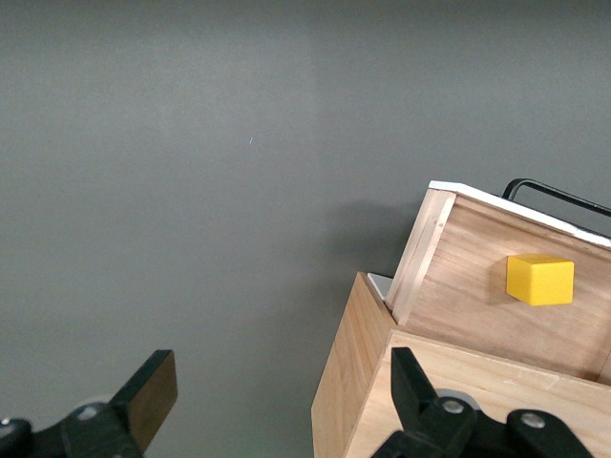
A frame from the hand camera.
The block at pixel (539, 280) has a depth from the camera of 16.0 inches.
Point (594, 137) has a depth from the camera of 21.5 inches.
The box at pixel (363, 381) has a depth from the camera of 16.3 inches.
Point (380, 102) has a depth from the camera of 20.7 inches.
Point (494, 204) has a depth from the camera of 14.6 inches.
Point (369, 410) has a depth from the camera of 15.5 inches.
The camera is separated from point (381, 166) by 21.5 inches.
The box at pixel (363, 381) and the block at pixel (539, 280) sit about 8.9 inches from each other.
